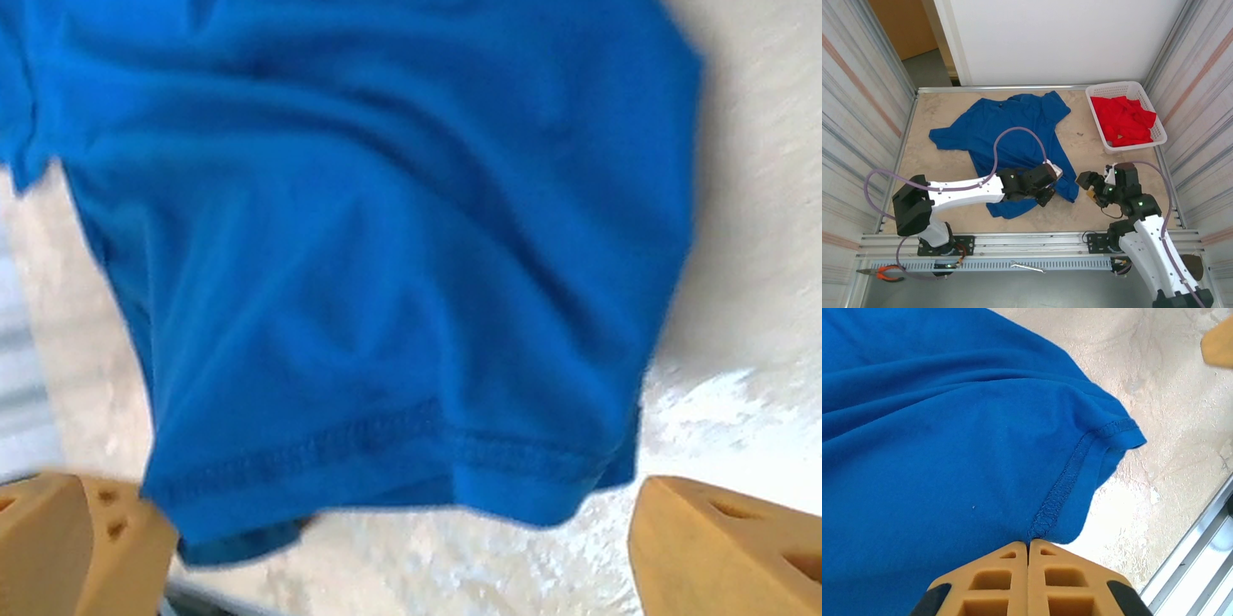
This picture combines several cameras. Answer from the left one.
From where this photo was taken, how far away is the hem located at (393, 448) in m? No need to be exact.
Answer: Its depth is about 0.17 meters.
